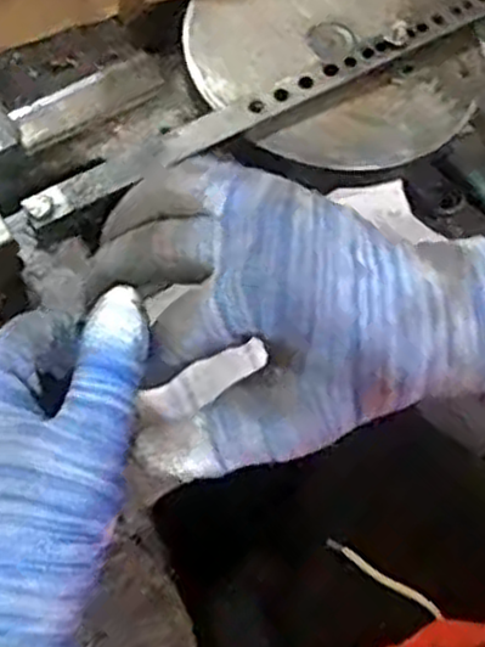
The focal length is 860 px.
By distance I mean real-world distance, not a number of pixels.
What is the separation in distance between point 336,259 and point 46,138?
0.300 meters

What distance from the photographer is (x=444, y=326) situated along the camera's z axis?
312mm

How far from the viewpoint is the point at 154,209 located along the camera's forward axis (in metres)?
0.319

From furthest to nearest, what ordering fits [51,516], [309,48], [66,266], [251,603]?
[251,603], [309,48], [66,266], [51,516]

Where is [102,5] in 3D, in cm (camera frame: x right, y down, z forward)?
(-11.5, -26.6, 68.9)

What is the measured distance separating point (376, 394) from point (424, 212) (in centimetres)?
39.0

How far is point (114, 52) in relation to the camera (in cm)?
71.7

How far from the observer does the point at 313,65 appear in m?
0.528

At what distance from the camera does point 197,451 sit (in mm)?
298

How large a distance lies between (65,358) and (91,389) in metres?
0.028

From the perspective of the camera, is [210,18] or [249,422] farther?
[210,18]

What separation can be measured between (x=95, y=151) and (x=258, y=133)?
0.375ft

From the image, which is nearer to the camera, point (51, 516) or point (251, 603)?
point (51, 516)

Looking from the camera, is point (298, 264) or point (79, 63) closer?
point (298, 264)

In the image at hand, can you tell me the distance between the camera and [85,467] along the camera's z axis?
0.926 feet

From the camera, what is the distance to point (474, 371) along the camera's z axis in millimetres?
317

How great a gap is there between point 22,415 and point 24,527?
0.033 m

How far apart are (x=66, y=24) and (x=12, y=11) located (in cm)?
5.8

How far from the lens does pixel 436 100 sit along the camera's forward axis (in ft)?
1.792

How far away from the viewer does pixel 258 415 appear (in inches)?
11.65

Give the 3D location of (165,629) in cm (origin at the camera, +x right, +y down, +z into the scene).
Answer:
(-3.4, 12.5, 39.4)

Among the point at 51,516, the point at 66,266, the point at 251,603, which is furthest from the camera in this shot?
the point at 251,603

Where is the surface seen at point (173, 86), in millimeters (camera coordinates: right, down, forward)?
(-45, -158, 566)
